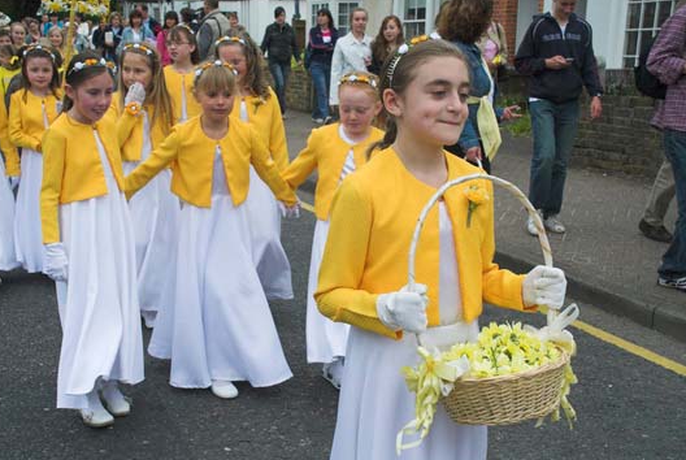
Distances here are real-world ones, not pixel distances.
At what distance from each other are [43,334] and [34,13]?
174ft

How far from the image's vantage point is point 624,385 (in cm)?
488

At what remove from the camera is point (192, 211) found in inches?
192

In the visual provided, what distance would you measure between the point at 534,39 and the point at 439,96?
5.61 m

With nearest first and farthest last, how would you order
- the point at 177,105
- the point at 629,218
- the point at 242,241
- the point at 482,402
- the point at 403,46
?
the point at 482,402 < the point at 403,46 < the point at 242,241 < the point at 177,105 < the point at 629,218

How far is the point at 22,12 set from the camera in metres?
54.3

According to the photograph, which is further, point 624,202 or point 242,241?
point 624,202

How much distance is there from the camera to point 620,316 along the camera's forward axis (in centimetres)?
616

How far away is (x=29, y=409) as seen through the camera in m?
4.55

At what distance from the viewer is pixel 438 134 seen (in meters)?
2.49

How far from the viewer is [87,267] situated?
4262mm

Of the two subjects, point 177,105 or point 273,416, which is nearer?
point 273,416

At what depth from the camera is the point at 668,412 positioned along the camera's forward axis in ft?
14.8

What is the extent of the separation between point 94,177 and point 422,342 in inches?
95.6

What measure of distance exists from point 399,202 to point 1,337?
407cm

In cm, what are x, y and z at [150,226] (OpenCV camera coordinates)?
(-146, -2, 641)

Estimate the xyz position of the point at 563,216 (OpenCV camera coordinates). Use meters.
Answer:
(2.24, -0.14, 8.70)

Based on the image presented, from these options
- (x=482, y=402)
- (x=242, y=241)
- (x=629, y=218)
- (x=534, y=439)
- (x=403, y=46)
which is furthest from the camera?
(x=629, y=218)

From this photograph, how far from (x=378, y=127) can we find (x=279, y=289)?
158 cm

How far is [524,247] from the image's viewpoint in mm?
7475

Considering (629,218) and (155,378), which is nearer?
(155,378)

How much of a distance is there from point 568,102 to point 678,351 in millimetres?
2944

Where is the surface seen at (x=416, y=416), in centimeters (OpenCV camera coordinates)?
(20, 52, 236)
